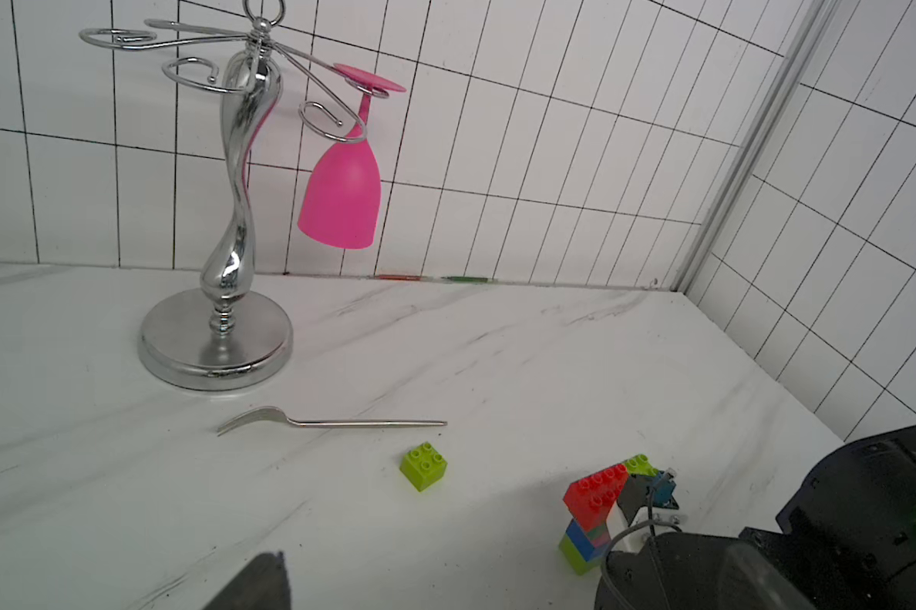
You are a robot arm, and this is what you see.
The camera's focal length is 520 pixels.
Distance from the claw tips to the lime-green studded plastic brick @ (422, 464) is estimated at 413 mm.
